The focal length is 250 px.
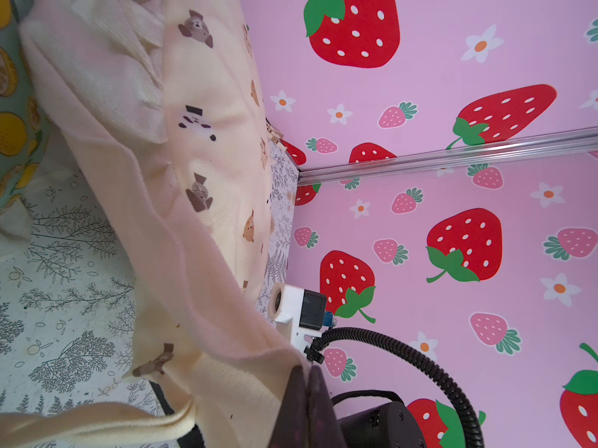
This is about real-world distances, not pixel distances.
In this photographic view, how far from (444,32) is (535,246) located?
468 mm

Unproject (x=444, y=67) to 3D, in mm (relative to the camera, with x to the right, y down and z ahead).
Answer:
(287, -289, 488)

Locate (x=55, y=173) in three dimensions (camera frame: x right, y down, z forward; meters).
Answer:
(-0.258, -0.051, 0.280)

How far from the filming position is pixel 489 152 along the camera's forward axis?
63.2cm

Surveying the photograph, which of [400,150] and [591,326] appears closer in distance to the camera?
[591,326]

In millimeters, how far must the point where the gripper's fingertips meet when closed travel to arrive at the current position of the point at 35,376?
324

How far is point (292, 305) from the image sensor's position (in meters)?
0.300

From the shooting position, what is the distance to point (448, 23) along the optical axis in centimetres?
42.4

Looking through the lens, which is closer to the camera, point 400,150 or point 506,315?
point 506,315

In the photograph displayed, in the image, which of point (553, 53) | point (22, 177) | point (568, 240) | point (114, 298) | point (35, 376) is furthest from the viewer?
point (568, 240)

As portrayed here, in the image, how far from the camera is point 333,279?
717mm

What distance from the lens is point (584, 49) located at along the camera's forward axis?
1.383ft

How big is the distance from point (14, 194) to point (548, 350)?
2.741 feet

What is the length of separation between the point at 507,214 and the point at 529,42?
33.4 centimetres

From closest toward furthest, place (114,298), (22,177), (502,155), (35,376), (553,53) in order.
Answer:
(22,177)
(35,376)
(114,298)
(553,53)
(502,155)

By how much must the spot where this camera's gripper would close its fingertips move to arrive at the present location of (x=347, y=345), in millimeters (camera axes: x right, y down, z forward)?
(124, 246, 548)

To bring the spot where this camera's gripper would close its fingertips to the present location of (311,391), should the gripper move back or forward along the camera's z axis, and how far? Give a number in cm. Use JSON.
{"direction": "back", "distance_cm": 1.8}

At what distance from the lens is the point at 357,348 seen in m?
0.629

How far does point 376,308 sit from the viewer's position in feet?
2.102

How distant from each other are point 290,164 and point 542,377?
2.448 feet

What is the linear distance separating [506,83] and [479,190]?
23.4 centimetres

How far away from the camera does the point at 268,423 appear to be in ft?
0.415

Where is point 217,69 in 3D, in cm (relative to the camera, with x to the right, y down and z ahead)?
(-8.0, -14.3, 25.6)

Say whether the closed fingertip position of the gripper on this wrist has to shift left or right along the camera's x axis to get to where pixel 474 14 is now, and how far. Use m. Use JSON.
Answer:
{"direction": "right", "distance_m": 0.285}

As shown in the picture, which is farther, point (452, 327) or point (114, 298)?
point (452, 327)

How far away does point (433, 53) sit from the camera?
47.0 centimetres

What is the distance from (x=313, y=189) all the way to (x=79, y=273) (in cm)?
65.6
